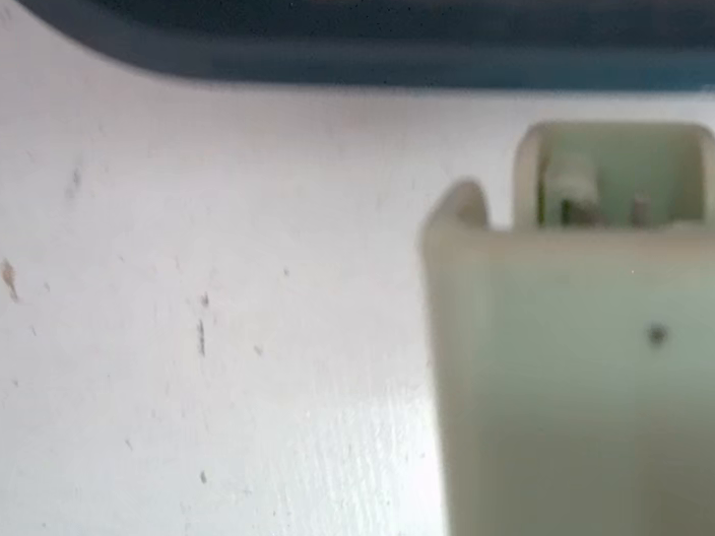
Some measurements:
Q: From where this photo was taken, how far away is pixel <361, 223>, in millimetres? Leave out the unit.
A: 210
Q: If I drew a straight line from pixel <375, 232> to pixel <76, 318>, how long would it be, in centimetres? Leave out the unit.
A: 9.1
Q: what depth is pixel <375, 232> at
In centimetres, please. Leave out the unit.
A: 21.0
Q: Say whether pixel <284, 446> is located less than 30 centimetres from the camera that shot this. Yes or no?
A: Yes
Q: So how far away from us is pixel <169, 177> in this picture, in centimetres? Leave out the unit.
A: 22.4
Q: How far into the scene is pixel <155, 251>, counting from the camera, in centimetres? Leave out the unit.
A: 23.0
